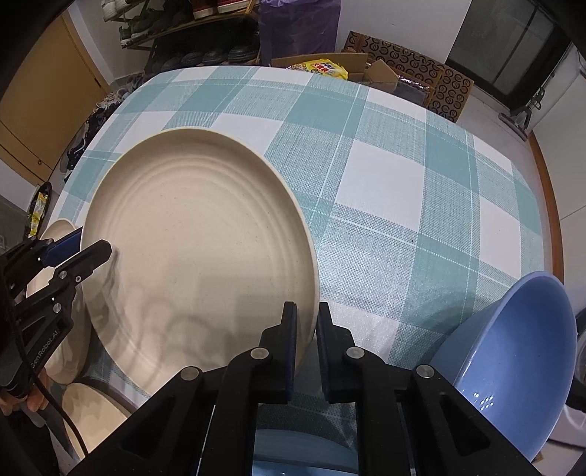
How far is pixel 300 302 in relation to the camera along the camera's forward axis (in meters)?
0.124

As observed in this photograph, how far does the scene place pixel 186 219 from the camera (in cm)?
14.3

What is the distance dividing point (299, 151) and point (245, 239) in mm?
104

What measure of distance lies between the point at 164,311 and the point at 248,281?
0.235ft

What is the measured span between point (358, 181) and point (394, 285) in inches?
3.55

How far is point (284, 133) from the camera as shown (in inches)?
8.00

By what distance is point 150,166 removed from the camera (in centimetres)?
14.0

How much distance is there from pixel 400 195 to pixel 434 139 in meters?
0.099

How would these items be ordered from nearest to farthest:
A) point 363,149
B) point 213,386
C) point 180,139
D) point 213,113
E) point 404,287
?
point 213,386 → point 180,139 → point 404,287 → point 363,149 → point 213,113

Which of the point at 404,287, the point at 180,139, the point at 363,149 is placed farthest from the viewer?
the point at 363,149

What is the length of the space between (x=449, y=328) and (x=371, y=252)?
0.093 meters

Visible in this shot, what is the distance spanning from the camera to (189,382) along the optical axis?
59 millimetres

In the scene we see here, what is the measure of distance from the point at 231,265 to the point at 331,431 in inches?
5.67

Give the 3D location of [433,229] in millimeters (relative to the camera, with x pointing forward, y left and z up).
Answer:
(168, -119, 9)

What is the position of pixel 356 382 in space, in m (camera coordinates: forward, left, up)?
(0.062, -0.021, -0.047)

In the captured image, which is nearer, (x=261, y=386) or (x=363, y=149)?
(x=261, y=386)

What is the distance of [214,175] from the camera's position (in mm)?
137

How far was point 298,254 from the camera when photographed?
0.412ft

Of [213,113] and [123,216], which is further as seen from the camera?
[213,113]

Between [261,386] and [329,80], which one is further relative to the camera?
[329,80]

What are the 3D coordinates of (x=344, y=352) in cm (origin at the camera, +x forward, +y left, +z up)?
(7.5, -1.9, -4.2)

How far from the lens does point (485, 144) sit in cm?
20.0

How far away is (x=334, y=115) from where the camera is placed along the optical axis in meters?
0.210
